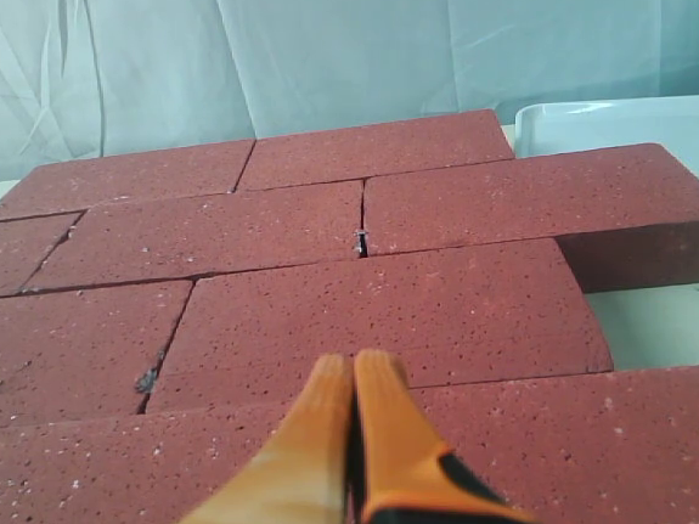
What's the camera's distance to the bricks seen at [384, 306]? Report lengths in m.
That's 0.355 m.

What's the camera's distance to pixel [461, 503]? Report lengths in m.
That's 0.070 m.

What's the camera's distance to pixel [11, 283]? Report lengths in m.
That's 0.441 m.

